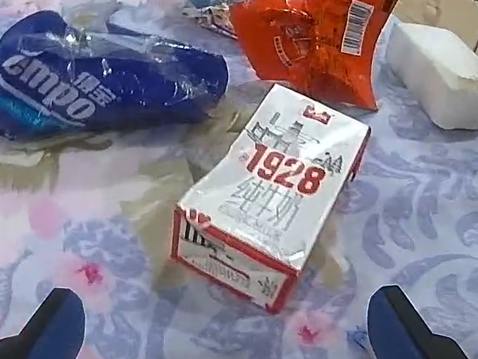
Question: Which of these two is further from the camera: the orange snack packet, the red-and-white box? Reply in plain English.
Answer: My answer is the orange snack packet.

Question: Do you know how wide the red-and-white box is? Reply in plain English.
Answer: Probably around 4.4cm.

